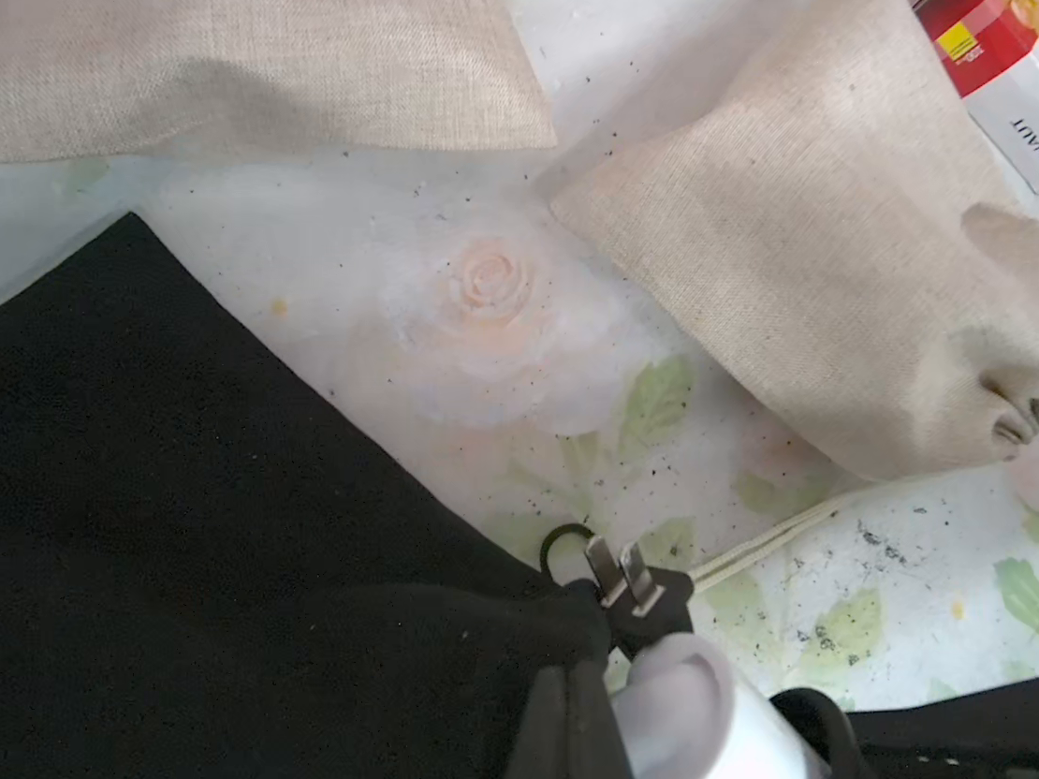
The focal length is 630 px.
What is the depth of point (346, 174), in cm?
27.1
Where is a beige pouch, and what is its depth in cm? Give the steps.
Position in the image: (821, 226)
Edges: (729, 89), (1018, 444)
Apparent size = sqrt((1018 - 729)^2 + (444 - 89)^2) = 458 px
Actual size ≈ 18.6 cm
Depth = focal length * actual size / apparent size = 630 * 18.6 / 458 = 25.6 cm
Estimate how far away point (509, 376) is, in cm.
27.5
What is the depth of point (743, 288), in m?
0.259
